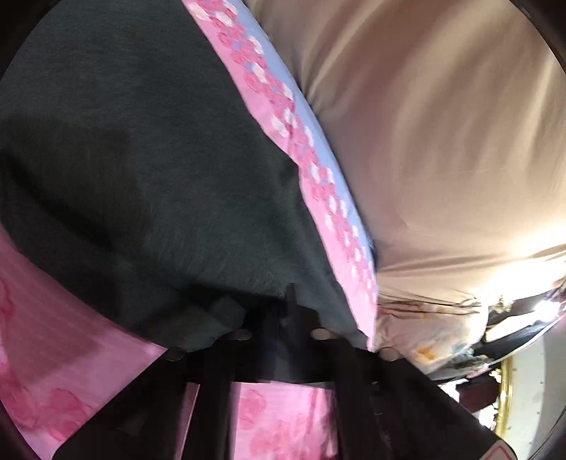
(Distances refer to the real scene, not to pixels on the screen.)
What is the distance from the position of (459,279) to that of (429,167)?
54.2cm

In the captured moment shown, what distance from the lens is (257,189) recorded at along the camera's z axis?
17.0cm

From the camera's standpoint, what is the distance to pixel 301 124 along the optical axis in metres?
0.347

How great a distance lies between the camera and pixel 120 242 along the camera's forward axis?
8.0 centimetres

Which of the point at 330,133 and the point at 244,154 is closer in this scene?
the point at 244,154

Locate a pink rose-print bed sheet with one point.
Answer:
(63, 361)

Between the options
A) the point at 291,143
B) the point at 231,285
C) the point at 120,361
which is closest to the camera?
the point at 120,361

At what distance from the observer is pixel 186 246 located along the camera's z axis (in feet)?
0.371

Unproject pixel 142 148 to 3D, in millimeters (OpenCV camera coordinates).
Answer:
(-74, -46, 89)

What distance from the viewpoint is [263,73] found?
25.1cm

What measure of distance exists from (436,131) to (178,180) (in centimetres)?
41.7

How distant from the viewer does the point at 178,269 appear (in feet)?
0.358

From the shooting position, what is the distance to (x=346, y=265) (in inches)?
18.08

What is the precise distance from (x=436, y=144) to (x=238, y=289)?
16.43 inches

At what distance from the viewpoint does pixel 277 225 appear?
0.627 ft

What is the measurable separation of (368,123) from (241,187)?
34.1cm

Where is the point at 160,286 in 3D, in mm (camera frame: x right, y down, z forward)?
(-64, 26, 99)

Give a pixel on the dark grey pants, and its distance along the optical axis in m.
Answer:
(149, 184), 0.093 m

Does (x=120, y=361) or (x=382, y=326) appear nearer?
(x=120, y=361)
